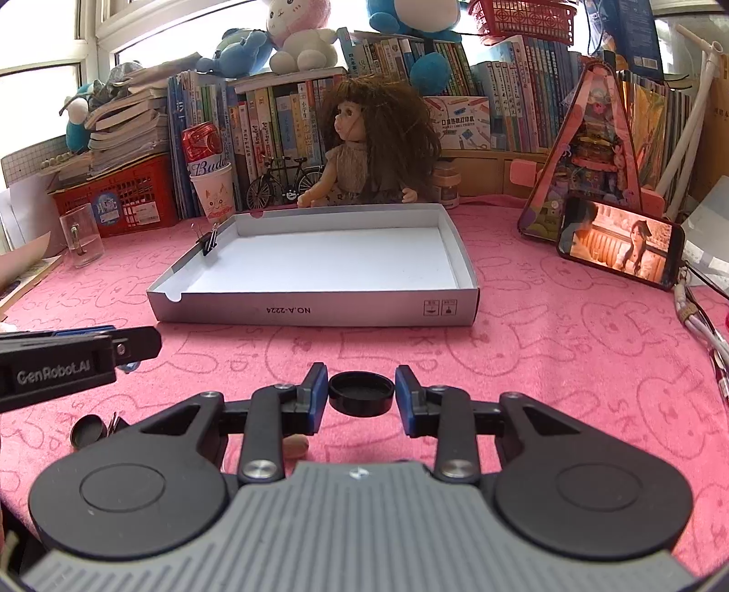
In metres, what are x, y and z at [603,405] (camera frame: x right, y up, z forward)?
(0.165, -0.078, 0.178)

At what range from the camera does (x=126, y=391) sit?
216 mm

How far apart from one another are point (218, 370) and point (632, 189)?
0.479 m

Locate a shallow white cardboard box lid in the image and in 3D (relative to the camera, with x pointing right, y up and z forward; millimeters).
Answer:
[315,313], at (-36, -19, 272)

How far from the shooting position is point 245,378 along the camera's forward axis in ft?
0.759

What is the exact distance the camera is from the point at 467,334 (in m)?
0.261

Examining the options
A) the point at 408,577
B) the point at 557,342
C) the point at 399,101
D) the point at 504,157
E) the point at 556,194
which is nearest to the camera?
the point at 408,577

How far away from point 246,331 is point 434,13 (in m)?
0.637

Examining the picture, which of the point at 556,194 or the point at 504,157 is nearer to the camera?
the point at 556,194

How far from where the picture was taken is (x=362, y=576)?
0.108ft

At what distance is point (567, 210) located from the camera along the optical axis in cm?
35.1

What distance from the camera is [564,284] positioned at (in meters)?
0.312

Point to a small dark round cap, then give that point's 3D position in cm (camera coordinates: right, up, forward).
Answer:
(89, 431), at (-19.9, -10.4, 17.4)

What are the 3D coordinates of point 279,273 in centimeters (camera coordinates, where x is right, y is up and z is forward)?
(-9.0, 1.8, 36.9)

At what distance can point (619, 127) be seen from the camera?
27.9 centimetres

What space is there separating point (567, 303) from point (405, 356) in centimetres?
17.1

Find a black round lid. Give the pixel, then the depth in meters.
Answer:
(361, 394), 0.140 meters

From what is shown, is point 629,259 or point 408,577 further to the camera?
point 629,259

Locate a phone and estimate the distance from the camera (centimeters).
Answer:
(619,248), 31.4 centimeters

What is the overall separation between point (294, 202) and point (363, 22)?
1.264ft

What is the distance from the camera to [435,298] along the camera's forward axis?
0.257 metres

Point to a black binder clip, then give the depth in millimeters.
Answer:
(210, 241), 398 millimeters
